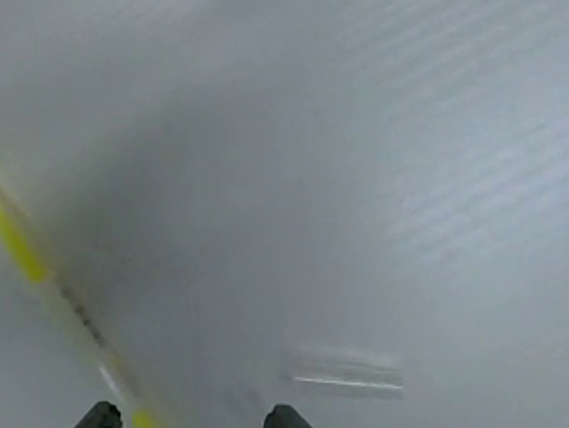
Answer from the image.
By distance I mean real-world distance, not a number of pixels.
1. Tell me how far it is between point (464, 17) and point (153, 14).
~2.9 inches
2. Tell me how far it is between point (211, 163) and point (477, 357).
~3.7 inches
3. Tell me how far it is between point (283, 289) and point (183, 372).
~1.5 inches
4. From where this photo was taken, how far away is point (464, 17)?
~7.3 inches
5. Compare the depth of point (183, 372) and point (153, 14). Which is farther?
Point (183, 372)
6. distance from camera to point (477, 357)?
~8.4 inches
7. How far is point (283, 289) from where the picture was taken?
~8.0 inches
